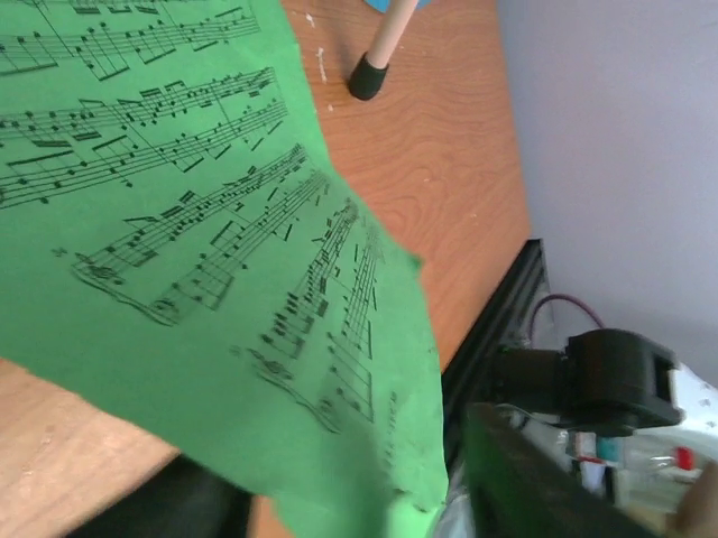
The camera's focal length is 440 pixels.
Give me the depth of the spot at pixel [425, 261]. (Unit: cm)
~35.2 centimeters

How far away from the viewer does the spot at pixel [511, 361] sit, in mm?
~423 millimeters

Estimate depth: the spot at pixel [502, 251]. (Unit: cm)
~52.9 centimeters

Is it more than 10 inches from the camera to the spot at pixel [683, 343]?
yep

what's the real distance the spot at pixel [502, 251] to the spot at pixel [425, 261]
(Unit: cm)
~21.5 centimeters

